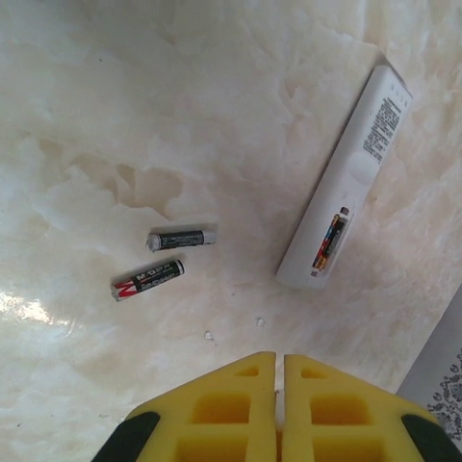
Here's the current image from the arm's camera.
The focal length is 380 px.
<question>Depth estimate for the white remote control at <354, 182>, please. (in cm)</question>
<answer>29.6</answer>
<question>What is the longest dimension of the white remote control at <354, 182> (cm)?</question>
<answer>18.0</answer>
